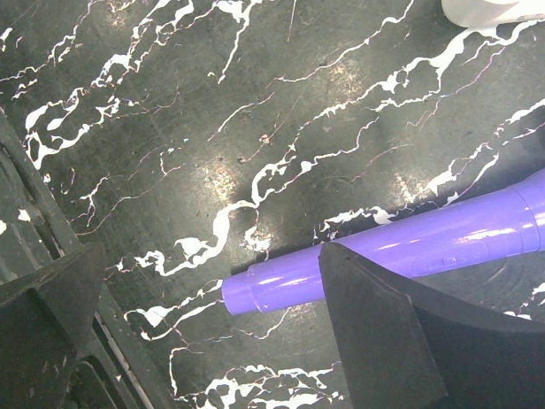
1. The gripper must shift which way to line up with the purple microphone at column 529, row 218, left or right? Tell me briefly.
The answer is right.
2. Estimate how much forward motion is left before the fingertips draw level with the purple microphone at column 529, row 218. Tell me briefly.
The purple microphone at column 529, row 218 is 1.2 inches ahead.
